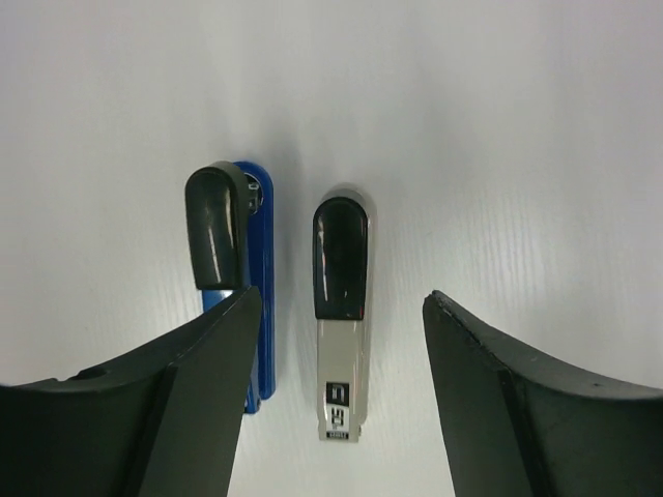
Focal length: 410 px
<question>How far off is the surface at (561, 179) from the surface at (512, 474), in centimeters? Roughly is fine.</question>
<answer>22 centimeters</answer>
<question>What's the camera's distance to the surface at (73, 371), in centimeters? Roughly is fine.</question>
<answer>28 centimeters</answer>
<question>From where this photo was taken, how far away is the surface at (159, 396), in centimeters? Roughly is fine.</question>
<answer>7 centimeters</answer>
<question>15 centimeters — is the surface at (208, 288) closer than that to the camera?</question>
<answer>no</answer>
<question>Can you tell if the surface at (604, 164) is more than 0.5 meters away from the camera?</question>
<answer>no</answer>
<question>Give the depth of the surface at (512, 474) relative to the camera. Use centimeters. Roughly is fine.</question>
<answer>7 centimeters</answer>
